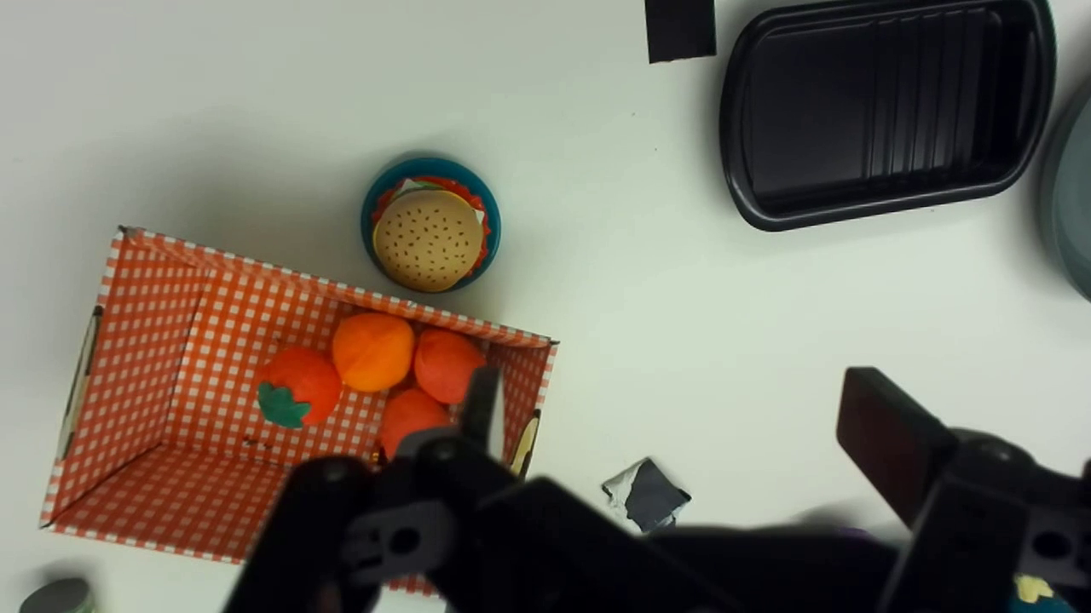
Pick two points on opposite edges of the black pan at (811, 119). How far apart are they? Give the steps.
Real size ~ 24.6 cm
Edge pixels: (719, 128), (1054, 81)
Apparent size = sqrt((1054 - 719)**2 + (128 - 81)**2) = 338 px
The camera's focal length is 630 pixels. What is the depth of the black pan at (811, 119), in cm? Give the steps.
Depth = focal length * real size / apparent size = 630 * 24.6 / 338 = 45.9 cm
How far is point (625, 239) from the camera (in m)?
0.491
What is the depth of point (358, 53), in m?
0.422
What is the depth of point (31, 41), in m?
0.394
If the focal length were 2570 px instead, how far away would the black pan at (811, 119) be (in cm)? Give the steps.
Depth = focal length * real size / apparent size = 2570 * 24.6 / 338 = 187.0 cm
